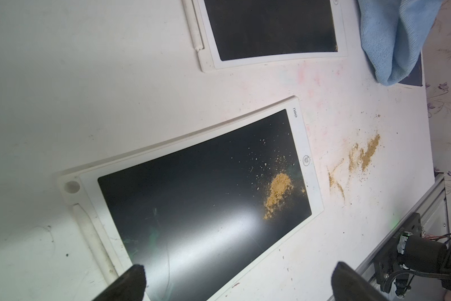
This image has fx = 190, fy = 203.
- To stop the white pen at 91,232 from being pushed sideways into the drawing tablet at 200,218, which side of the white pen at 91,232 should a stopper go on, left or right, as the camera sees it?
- Right
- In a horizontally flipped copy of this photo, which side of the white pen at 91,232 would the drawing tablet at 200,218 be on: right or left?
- Left
